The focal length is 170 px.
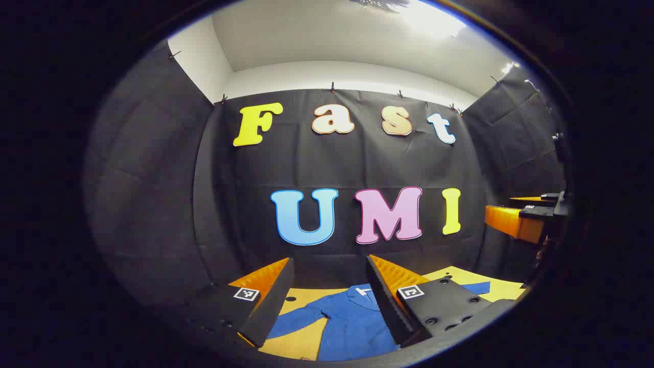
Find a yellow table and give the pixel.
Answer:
(301, 342)

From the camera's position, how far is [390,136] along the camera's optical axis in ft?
2.680

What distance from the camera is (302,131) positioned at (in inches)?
31.97

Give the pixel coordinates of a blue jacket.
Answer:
(347, 322)

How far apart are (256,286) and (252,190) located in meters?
0.781

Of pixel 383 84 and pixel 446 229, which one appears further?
pixel 383 84

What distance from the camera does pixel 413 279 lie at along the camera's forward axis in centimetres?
8.2

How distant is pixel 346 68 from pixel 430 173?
4.094ft

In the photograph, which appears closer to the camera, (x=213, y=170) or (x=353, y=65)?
(x=213, y=170)

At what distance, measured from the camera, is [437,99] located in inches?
40.28

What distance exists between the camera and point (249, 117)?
0.832 metres

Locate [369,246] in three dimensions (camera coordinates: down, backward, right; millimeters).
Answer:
(338, -764, 216)

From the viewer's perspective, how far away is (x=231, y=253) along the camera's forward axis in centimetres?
73.7

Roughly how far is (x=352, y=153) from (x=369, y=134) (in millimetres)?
165

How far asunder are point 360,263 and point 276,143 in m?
0.842

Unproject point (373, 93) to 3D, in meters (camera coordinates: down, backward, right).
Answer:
(-0.709, -0.883, 0.312)

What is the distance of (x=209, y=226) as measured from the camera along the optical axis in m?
0.717

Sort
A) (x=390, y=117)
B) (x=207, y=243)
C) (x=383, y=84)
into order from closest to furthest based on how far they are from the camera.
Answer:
(x=207, y=243), (x=390, y=117), (x=383, y=84)

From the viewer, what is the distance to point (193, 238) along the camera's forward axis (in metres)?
0.640
